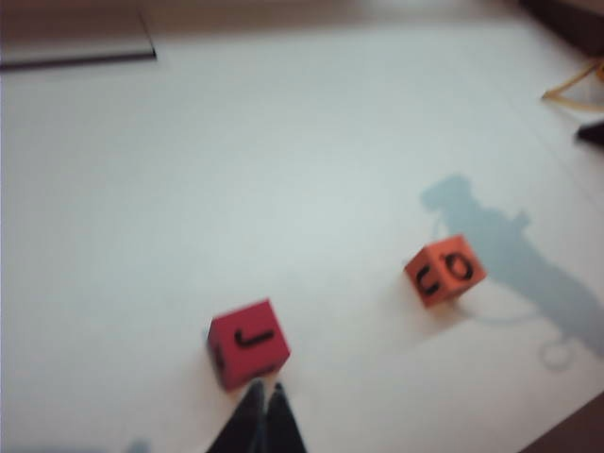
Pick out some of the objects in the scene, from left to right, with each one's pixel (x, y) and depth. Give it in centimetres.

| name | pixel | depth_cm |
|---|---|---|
| red letter cube | [245, 343] | 35.1 |
| red letter cube | [444, 269] | 44.3 |

